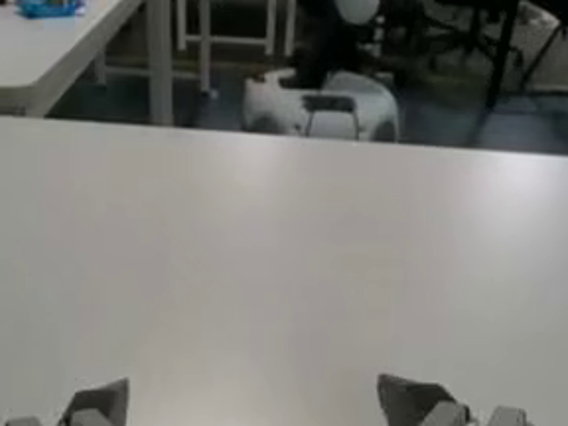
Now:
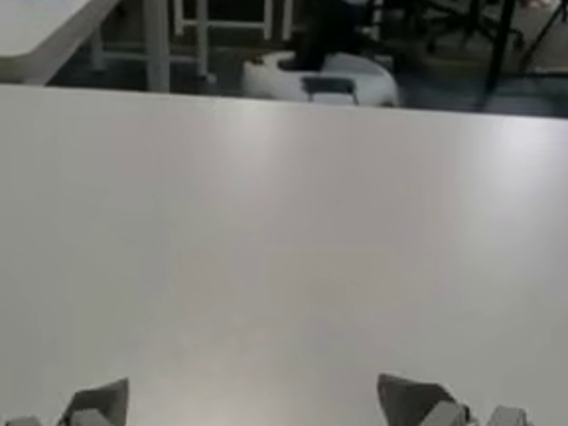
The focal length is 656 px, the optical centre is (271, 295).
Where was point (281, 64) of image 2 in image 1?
[282, 81]
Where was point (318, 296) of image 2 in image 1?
[310, 338]
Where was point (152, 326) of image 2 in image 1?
[149, 367]
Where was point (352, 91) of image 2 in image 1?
[352, 110]
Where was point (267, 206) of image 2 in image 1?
[263, 244]
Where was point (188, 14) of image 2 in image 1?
[191, 30]
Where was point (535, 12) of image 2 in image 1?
[535, 30]
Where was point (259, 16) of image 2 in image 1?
[262, 32]
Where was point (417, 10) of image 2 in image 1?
[418, 28]
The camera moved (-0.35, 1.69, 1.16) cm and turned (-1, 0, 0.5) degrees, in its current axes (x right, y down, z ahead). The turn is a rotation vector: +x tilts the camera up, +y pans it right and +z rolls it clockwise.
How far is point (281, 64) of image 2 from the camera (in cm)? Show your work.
Same point in image 1: (282, 81)
Lens distortion: small
Corrected for the turn = (282, 81) rotated by (1, 0, -0.5) degrees = (280, 68)
Shift in y = 68 - 64 = 4 px, too small to triangulate
Estimated depth: about 240.4 cm
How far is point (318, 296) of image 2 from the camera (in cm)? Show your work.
Same point in image 1: (310, 338)
Lens distortion: small
Corrected for the turn = (310, 338) rotated by (1, 0, -0.5) degrees = (310, 326)
Shift in y = 326 - 296 = 30 px
Pixels from centre = 326 - 295 = 31 px
Depth = (focal length * move down - pixels from centre * move ahead) / shift = (656 * 1.69 - 31 * 1.16) / 30 = (1108.64 - 35.96) / 30 = 1072.68 / 30 = 35.8 cm
